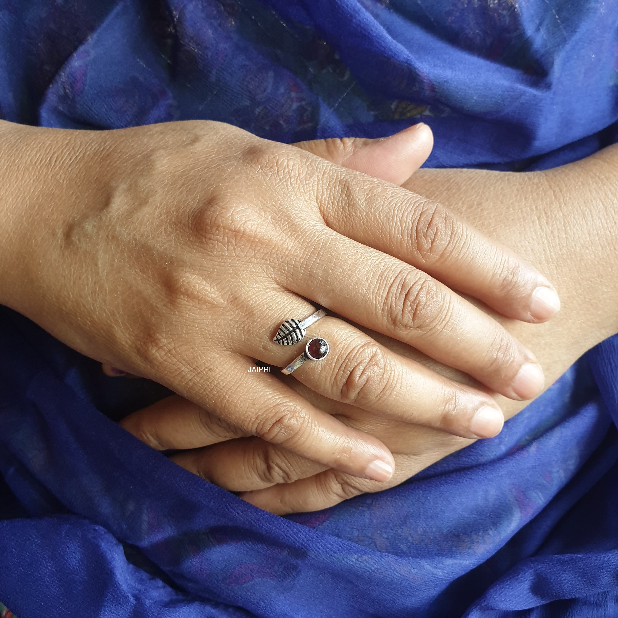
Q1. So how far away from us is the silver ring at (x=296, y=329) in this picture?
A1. 0.229 m.

